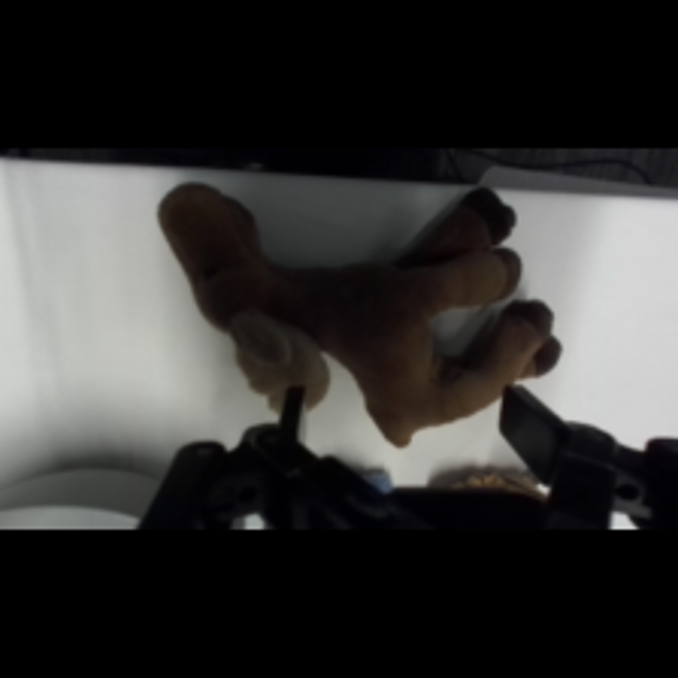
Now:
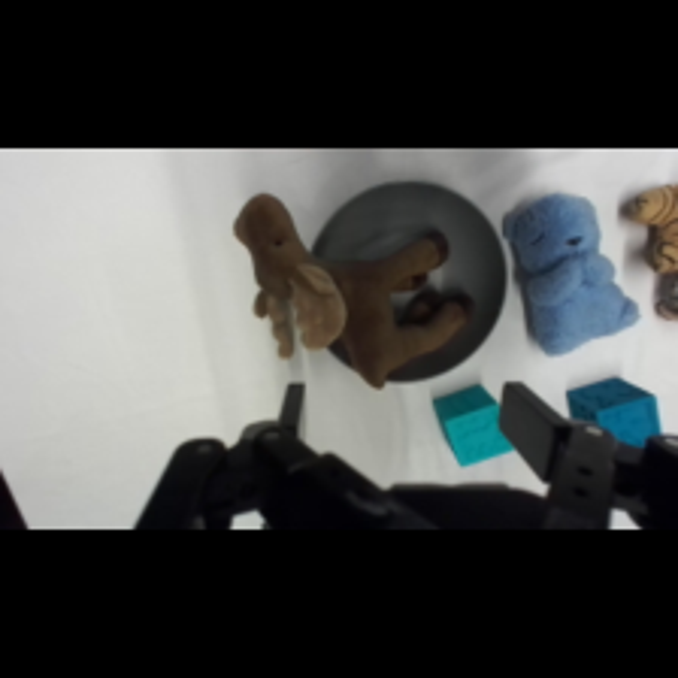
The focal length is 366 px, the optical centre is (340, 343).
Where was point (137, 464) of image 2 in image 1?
out of view
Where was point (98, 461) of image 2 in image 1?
out of view
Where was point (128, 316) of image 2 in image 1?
out of view
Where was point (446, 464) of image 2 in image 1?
out of view
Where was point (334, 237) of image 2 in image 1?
out of view
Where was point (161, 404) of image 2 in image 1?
out of view
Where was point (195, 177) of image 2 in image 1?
out of view
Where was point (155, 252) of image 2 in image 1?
out of view
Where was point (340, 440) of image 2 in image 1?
out of view
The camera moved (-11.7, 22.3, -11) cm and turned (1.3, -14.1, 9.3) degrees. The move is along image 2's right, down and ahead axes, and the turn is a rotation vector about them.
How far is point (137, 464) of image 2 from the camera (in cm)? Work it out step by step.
In image 1: out of view, so can't triangulate
Depth by eye ≈ 43.3 cm
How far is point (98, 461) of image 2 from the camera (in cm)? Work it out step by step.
In image 1: out of view, so can't triangulate
Depth by eye ≈ 43.3 cm
